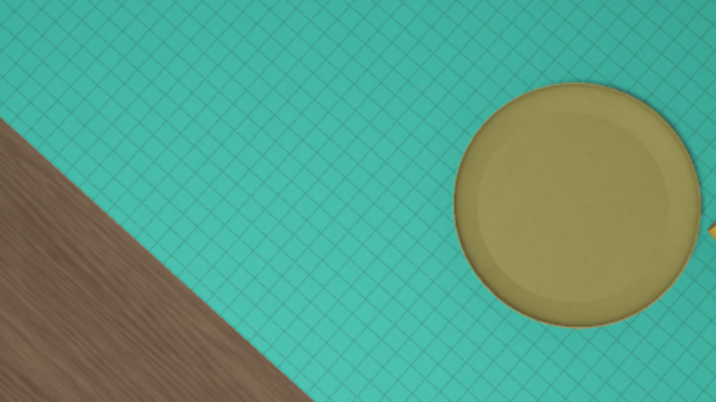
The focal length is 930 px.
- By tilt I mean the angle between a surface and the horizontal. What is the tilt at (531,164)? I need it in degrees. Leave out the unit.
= 0
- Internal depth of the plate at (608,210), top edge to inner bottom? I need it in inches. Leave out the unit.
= 0.6
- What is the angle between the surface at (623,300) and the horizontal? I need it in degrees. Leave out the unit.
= 23
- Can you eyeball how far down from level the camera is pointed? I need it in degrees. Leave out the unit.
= 81
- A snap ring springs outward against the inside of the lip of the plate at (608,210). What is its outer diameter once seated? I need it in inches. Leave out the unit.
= 8.0
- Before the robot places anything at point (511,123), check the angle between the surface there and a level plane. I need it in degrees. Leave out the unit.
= 22
